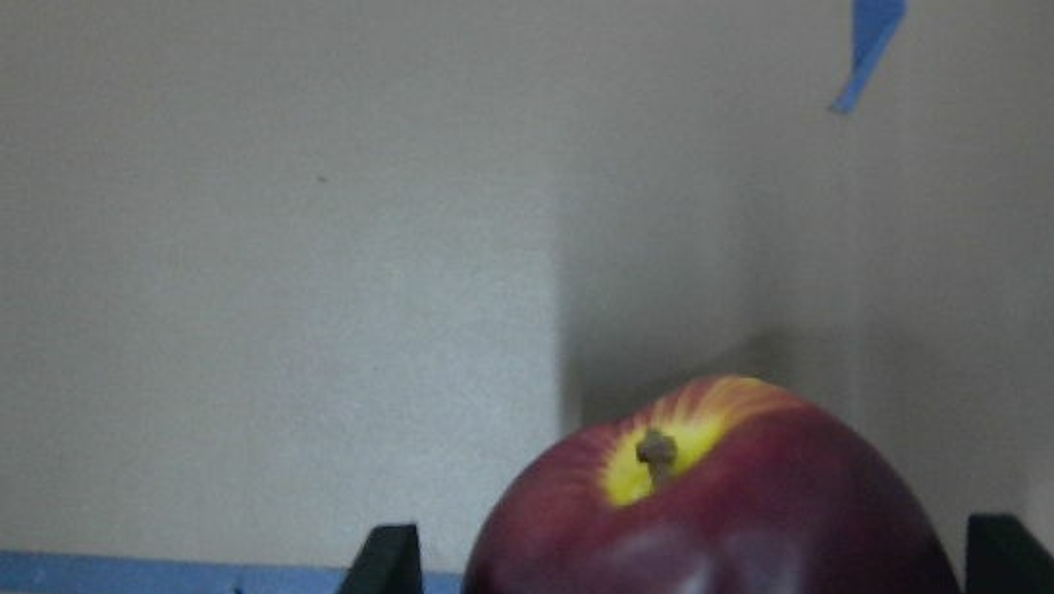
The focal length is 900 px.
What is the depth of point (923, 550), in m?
0.139
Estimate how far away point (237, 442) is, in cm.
19.6
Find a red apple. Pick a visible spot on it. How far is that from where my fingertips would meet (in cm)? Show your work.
Where the fingertips would meet: pixel (686, 539), depth ~ 16.0 cm
Red apple: pixel (721, 533), depth ~ 12.9 cm
Forward = object depth - fingertip depth = 12.9 - 16.0 = -3.1 cm
Right of the fingertips ~ 0.3 cm
Down from the fingertips ~ -1.2 cm
Straight-line distance = sqrt(forward**2 + right**2 + down**2) = sqrt((-3.1)**2 + 0.3**2 + (-1.2)**2) = 3.3 cm
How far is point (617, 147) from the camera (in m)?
0.181
